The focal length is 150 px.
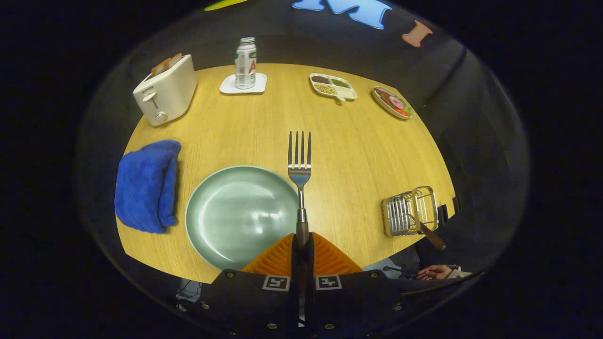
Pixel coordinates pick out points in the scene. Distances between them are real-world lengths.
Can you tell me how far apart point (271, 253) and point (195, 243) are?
6.50 inches

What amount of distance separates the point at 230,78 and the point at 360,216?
590mm

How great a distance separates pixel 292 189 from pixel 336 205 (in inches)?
3.84

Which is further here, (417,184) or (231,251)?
(417,184)

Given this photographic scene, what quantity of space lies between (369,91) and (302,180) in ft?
2.087

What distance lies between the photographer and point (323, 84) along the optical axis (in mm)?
443

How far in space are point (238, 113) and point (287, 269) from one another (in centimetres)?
36.5

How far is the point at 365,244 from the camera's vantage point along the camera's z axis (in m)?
0.257

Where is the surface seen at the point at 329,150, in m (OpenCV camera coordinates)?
(0.052, -0.053, 0.331)

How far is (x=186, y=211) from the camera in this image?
0.575 feet

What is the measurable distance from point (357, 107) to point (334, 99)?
0.270ft

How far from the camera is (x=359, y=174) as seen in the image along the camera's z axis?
0.325 meters

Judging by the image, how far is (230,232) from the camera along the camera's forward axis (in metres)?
0.205

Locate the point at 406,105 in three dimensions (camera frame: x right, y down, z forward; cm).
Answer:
(47.4, -36.1, 52.9)

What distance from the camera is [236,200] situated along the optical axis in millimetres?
228

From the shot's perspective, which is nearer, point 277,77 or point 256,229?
point 256,229

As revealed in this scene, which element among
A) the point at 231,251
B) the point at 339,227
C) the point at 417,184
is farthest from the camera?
the point at 417,184

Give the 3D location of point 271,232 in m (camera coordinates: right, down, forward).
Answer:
(-0.056, 0.113, 0.224)

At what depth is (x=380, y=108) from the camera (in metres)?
0.488

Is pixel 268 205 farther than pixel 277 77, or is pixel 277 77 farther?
pixel 277 77

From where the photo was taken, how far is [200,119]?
281 mm

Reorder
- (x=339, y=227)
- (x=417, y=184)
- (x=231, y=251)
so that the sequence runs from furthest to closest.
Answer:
(x=417, y=184)
(x=339, y=227)
(x=231, y=251)

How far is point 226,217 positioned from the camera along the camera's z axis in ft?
0.697
